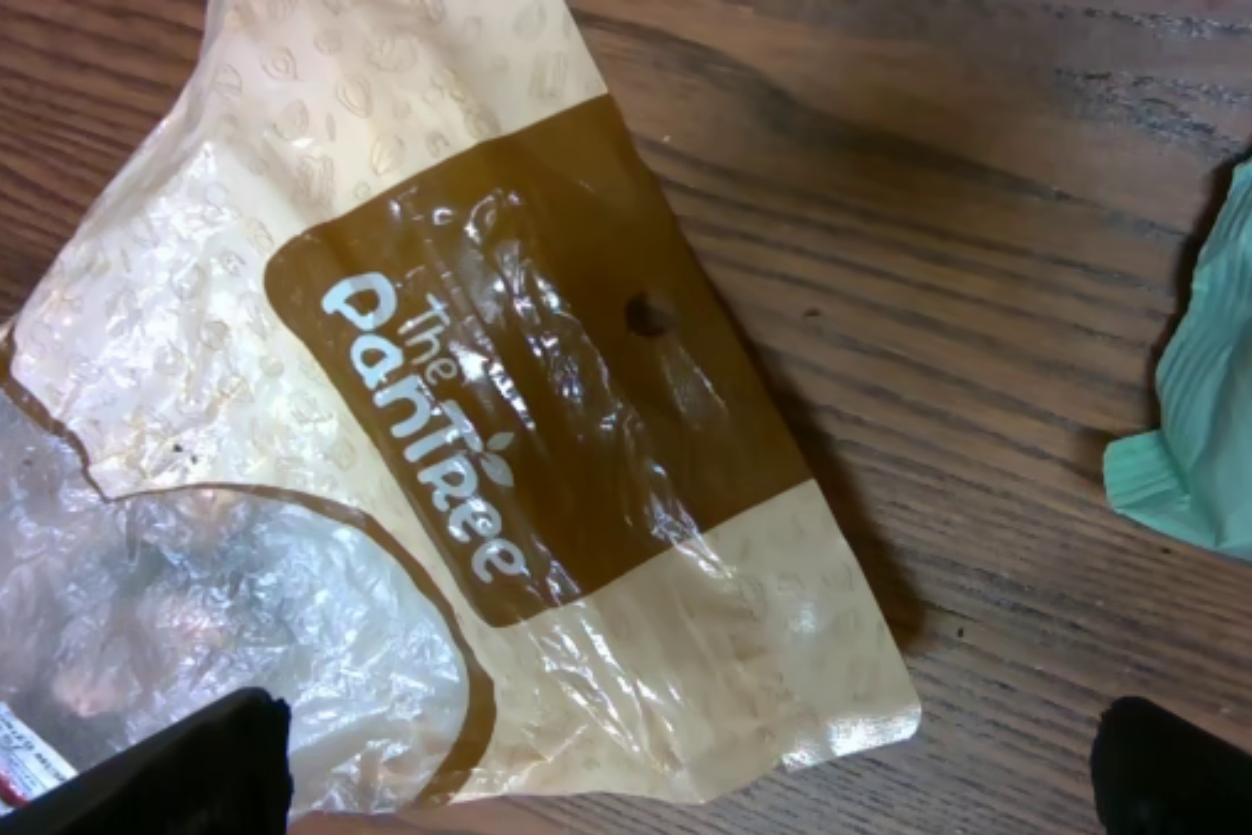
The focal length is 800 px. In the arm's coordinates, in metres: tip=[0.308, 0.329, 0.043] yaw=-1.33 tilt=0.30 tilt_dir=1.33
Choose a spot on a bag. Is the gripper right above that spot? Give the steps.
Bag: pixel (463, 431)
Where the gripper would land: (775, 584)
Offset right in the image ≈ -0.049 m
Offset up in the image ≈ 0.026 m
Image right, in the arm's axes = (cos(yaw), sin(yaw)) = (cos(-1.33), sin(-1.33)) = (0.238, -0.971)
Image up, in the arm's axes = (-sin(yaw), cos(yaw)) = (0.971, 0.238)
Move = offset right × image right + offset up × image up = -0.049 × (0.238, -0.971) + 0.026 × (0.971, 0.238) = (0.014, 0.054) m
Goal = tip + move = (0.308, 0.329) + (0.014, 0.054) = (0.322, 0.383) m
Length of the move = √(0.014² + 0.054²) = 0.056 m
Lined up (within 0.02 m)? 0.056 ≥ 0.02, so no
